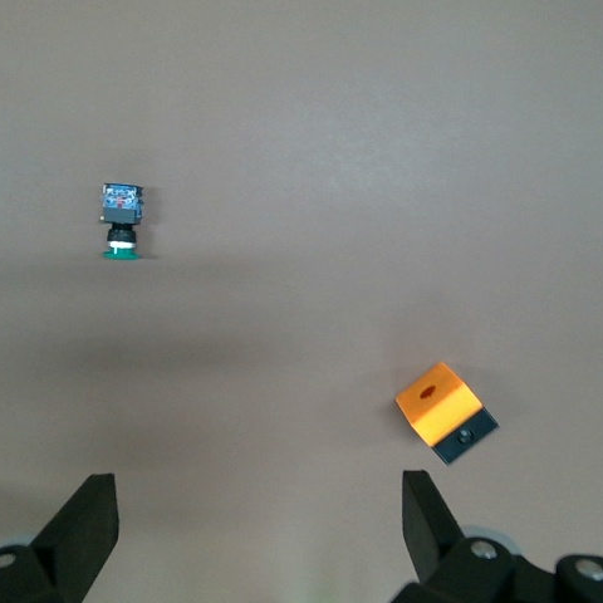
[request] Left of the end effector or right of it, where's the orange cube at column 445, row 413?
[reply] Right.
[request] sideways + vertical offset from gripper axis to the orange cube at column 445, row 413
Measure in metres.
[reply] 0.174 metres to the right, 0.095 metres down.
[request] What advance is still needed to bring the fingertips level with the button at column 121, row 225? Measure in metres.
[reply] 0.363 metres.
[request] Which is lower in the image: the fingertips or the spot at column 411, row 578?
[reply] The spot at column 411, row 578.
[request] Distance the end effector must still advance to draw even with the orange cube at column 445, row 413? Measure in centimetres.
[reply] 33.3 centimetres.
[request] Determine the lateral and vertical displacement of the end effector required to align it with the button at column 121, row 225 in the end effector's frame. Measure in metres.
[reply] 0.166 metres to the left, 0.101 metres up.
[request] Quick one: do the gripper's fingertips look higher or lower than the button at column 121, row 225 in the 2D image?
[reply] Lower.
